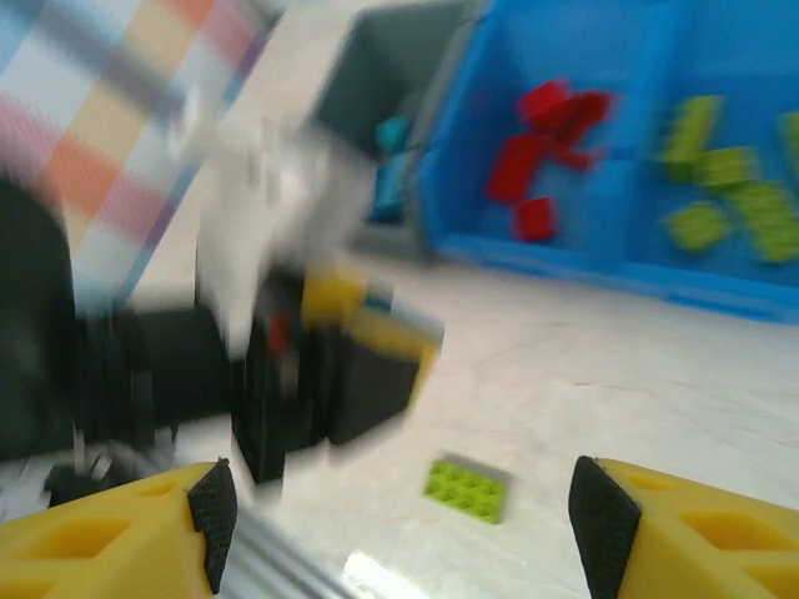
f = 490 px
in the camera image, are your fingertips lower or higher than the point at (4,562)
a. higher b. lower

a

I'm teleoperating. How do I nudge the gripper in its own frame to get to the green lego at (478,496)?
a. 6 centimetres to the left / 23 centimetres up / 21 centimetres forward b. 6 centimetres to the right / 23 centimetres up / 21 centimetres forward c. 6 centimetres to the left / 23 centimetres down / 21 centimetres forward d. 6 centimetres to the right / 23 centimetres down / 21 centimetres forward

d

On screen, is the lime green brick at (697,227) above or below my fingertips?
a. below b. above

b

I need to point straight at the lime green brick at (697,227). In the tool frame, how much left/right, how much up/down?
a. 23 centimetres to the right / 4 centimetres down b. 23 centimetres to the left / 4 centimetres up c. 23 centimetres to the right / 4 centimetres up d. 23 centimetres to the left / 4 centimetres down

a

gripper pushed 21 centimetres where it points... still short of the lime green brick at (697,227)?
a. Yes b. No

a

